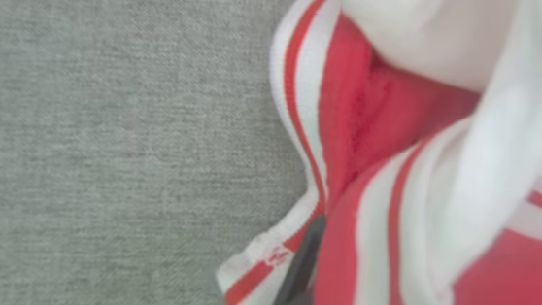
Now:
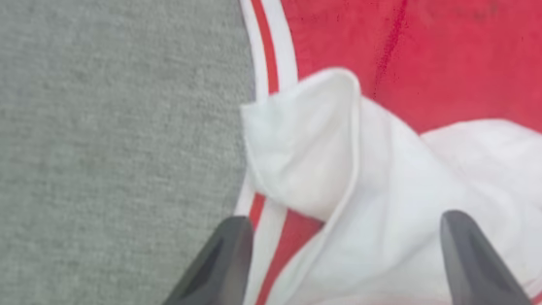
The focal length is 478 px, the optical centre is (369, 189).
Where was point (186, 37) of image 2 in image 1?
[131, 225]
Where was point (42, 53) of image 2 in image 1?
out of view
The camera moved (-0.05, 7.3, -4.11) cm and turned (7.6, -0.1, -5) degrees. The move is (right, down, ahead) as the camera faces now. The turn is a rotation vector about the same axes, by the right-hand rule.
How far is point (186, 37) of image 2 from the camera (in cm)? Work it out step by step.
In image 1: (131, 225)
Lens distortion: small
Without the rotation = (131, 225) rotated by (-7.6, 0.1, 5) degrees = (123, 268)
Disparity in y = 268 − 37 = 231 px
Pixels from centre = 268 − 189 = 79 px
Depth = (focal length × move down − pixels from centre × move ahead) ÷ disparity = (478 × 7.3 − 79 × (-4.11)) ÷ 231 = (3489.4 − (-324.69)) ÷ 231 = 3814.09 ÷ 231 = 16.5 cm
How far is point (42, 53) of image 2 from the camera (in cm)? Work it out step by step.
In image 1: out of view, so can't triangulate
Depth by eye ≈ 15.1 cm
